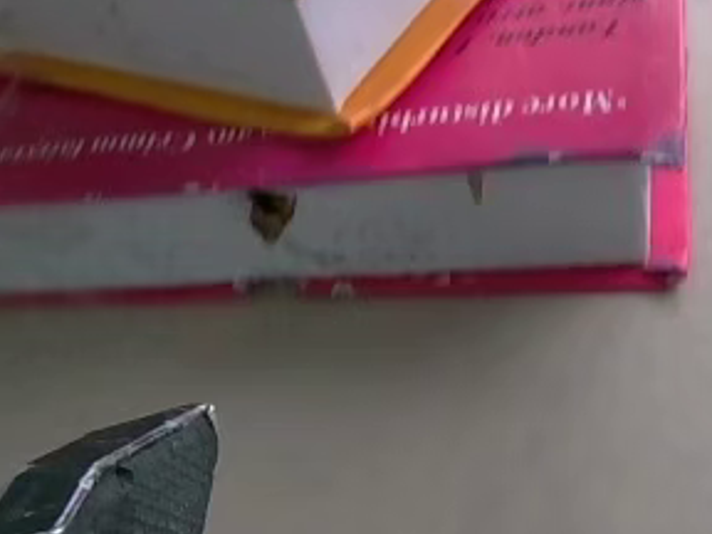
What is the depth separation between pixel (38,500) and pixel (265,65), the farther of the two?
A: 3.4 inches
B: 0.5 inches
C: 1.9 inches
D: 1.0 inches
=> A
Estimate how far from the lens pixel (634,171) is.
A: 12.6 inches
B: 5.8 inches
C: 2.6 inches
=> B
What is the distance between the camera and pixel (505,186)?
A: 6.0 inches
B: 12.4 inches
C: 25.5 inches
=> A
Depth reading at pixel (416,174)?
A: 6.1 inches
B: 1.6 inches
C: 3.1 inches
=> A
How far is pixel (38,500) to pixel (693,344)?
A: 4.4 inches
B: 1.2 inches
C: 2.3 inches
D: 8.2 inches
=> A
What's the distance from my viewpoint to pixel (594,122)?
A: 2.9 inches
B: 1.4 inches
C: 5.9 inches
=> C
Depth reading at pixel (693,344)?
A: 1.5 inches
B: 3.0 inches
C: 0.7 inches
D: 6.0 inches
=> D
